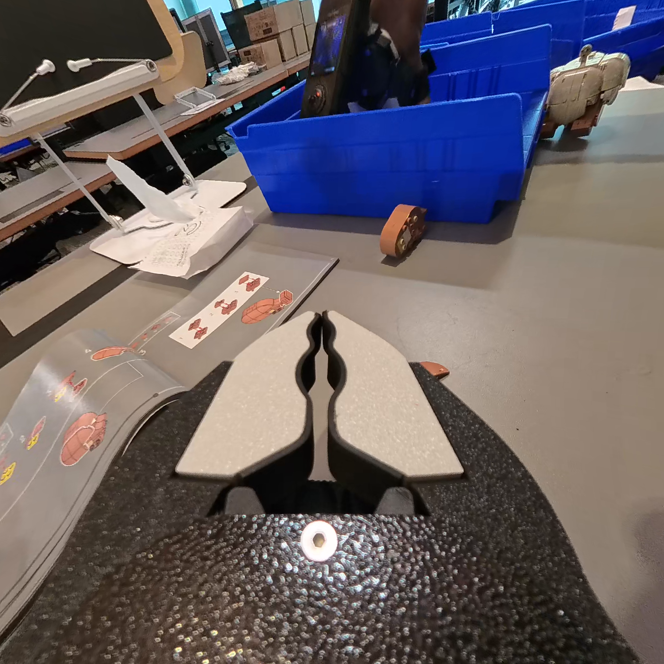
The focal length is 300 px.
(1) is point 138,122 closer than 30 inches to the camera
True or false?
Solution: False
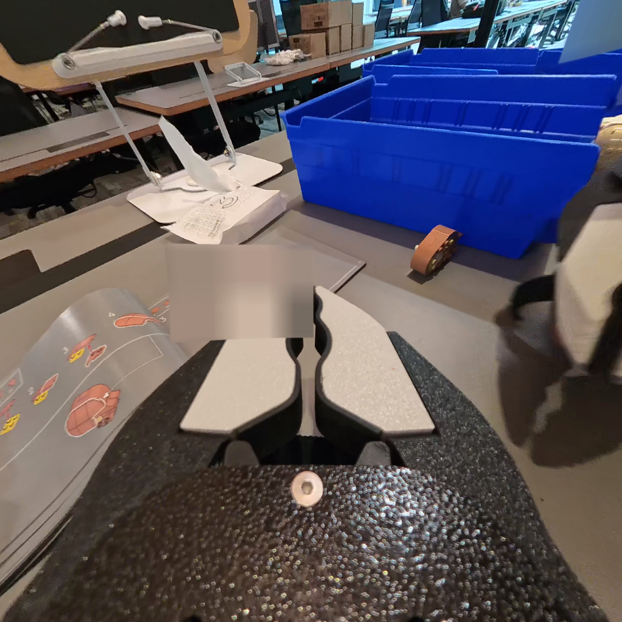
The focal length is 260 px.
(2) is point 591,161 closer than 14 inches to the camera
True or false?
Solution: True
